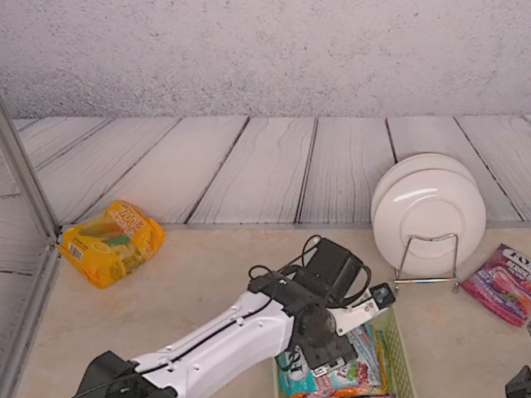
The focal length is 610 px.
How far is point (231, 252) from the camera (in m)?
1.208
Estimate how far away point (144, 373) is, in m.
0.520
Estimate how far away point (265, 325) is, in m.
0.617
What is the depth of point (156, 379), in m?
0.523
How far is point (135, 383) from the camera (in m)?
0.529
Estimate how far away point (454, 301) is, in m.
1.114
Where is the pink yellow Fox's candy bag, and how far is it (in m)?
(382, 390), 0.947 m
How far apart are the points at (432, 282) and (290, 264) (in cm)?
47.5
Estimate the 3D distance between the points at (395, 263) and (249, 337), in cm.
54.0
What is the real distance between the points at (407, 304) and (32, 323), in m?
0.686
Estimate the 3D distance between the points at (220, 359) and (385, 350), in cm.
51.3
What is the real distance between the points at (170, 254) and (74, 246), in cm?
17.9
